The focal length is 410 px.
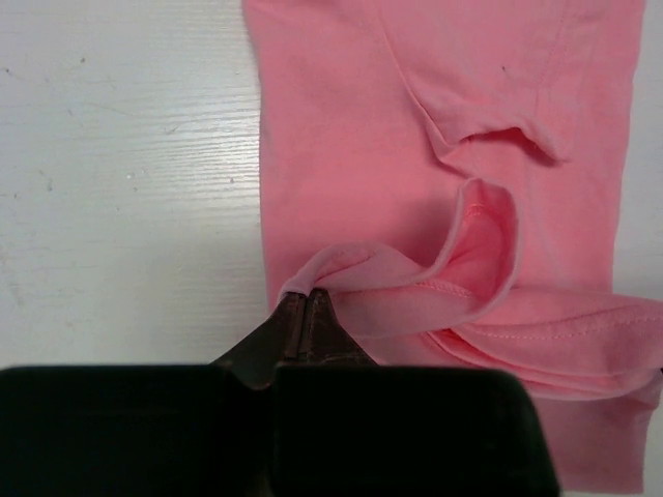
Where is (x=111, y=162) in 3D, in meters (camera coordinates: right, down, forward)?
(-0.110, -0.047, 0.210)

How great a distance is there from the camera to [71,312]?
217 millimetres

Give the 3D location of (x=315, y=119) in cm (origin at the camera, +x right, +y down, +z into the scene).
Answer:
(-0.4, -7.0, 21.4)

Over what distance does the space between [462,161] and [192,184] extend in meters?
0.145

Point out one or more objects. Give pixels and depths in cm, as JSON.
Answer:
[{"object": "sleeve", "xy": [466, 72], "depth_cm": 21.6}, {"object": "hem", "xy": [518, 329], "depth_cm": 16.8}]

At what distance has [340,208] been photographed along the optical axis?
221 millimetres

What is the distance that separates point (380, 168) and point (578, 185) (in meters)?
0.115

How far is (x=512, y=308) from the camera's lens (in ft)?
0.562

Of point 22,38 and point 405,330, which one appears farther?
point 22,38

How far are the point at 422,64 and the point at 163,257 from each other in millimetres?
172

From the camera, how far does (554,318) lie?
16.5cm

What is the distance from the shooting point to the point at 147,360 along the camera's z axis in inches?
8.76

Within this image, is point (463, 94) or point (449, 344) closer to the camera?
point (449, 344)

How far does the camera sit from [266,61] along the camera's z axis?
209 millimetres

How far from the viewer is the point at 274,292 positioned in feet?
0.729

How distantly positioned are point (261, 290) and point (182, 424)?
7.53 inches

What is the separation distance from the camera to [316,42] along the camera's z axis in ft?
0.687
